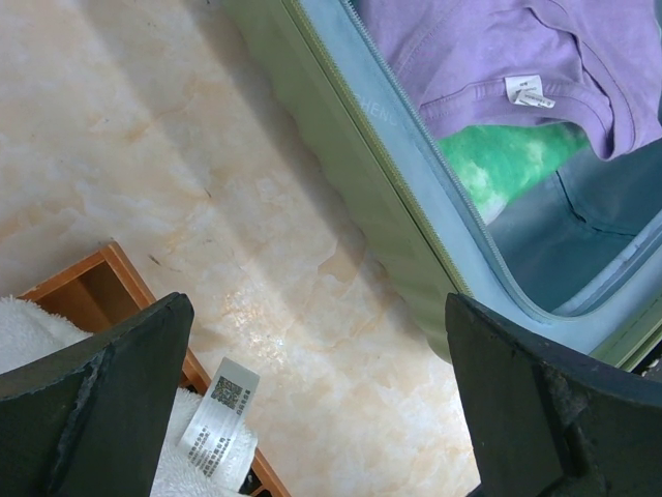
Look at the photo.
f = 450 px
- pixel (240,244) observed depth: 0.308m.
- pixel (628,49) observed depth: 0.342m.
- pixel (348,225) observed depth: 0.338m.
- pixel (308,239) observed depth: 0.327m.
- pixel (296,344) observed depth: 0.328m.
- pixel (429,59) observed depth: 0.278m.
